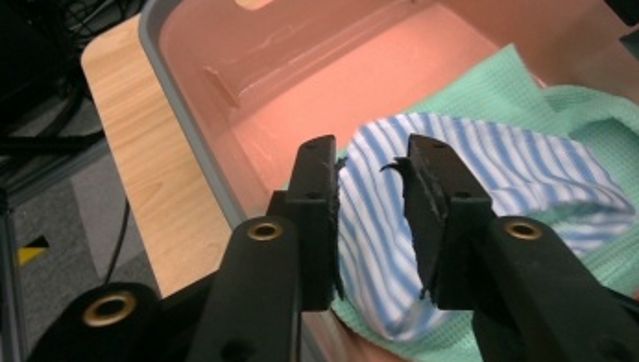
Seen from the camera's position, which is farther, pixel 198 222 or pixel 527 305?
pixel 198 222

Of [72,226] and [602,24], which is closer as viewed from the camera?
[602,24]

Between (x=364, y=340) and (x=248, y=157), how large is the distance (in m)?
0.13

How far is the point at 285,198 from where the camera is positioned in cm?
8.4

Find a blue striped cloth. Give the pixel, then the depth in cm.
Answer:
(508, 165), 18.7 cm

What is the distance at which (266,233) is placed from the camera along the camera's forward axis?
3.08 inches

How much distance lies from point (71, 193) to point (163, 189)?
107.1 centimetres

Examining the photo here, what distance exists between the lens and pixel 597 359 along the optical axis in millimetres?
45

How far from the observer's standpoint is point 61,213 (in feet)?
3.71

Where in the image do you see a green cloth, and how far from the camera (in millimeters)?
[601,120], 192 millimeters

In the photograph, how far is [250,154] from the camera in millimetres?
257

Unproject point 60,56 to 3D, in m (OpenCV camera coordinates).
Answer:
(-0.809, -0.390, 1.290)

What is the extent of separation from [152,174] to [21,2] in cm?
146.7

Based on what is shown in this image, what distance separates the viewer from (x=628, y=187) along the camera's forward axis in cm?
18.3

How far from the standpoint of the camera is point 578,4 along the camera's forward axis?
187 millimetres

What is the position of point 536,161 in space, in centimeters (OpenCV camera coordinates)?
(10.5, -0.9, 18.7)

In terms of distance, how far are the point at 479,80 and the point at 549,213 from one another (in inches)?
3.27

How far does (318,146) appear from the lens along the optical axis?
0.11 m

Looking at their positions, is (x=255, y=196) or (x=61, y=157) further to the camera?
(x=61, y=157)
